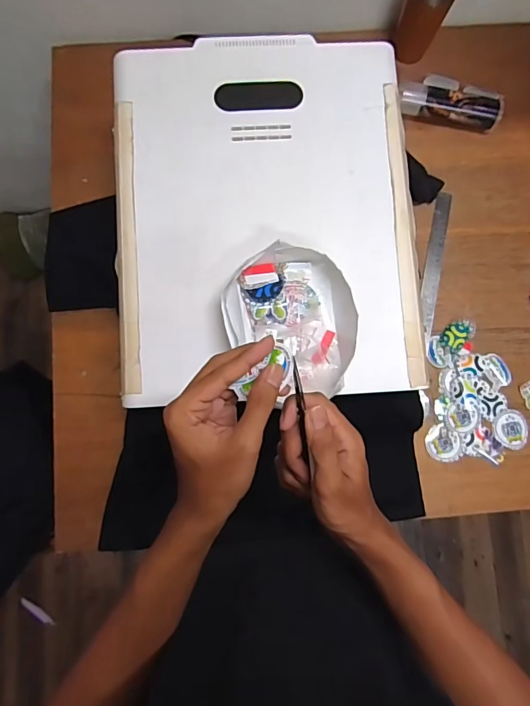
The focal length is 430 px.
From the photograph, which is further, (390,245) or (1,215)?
(1,215)

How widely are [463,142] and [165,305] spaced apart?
0.63 metres

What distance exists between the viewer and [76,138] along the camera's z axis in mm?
773

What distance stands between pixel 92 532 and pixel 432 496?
54.9cm

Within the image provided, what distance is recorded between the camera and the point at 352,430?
14.18 inches

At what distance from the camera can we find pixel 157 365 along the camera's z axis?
560 millimetres

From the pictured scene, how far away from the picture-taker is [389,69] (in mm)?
617

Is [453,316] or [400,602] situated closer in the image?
[400,602]

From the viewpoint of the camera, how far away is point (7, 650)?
4.491 ft

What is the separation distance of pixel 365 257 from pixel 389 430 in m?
0.27

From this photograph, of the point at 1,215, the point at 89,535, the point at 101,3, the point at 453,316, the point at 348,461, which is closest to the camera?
the point at 348,461

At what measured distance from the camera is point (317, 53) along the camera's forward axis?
2.014 ft

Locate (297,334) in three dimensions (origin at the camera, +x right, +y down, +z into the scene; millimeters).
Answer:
(41, -24, 552)

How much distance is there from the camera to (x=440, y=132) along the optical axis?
0.79m

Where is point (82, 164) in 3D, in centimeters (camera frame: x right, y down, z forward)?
(-32.5, -33.5, 76.9)

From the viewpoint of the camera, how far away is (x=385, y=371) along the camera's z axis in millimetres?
565

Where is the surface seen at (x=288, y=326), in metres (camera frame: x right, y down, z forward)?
(0.030, -0.034, 0.551)

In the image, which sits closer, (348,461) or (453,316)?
(348,461)

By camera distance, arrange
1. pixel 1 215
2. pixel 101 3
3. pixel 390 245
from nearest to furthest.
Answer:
pixel 390 245 < pixel 101 3 < pixel 1 215

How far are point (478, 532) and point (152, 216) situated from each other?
1465mm

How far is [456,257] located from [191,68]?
1.723ft

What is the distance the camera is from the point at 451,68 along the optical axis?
2.709 feet

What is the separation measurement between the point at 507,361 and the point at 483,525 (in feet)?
3.16
